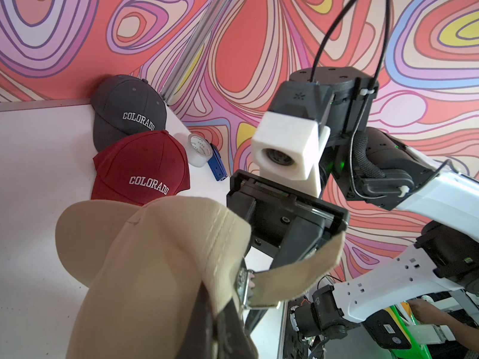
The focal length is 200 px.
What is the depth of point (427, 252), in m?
0.336
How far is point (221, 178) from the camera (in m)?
0.678
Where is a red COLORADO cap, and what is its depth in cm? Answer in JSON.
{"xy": [141, 166], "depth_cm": 38.2}
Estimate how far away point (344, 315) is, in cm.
42.6
